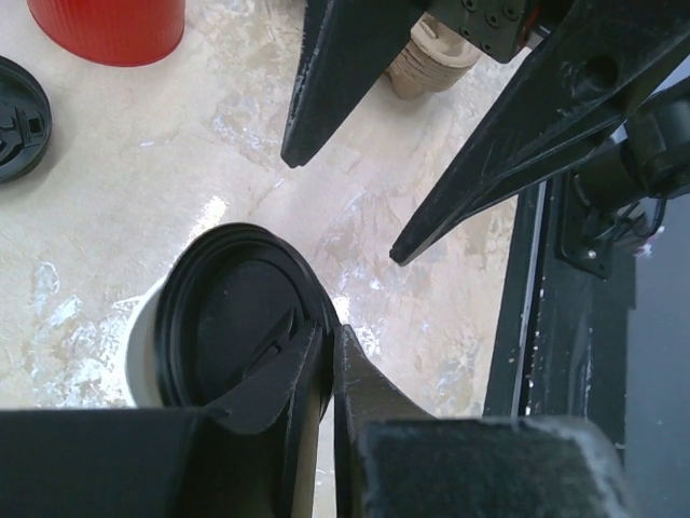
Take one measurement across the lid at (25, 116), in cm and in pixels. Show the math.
True size ~ 6.6 cm
Edges: (25, 71), (25, 174)
Size in the image = 174 - 71 = 103 px
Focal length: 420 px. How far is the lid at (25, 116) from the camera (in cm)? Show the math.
Depth = focal length * true size / size in the image = 420 * 6.6 / 103 = 26.9 cm
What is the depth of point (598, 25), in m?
0.08
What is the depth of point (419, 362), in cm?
33.8
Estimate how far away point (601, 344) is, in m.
0.41
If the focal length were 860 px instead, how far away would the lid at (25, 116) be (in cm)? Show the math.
Depth = focal length * true size / size in the image = 860 * 6.6 / 103 = 55.1 cm
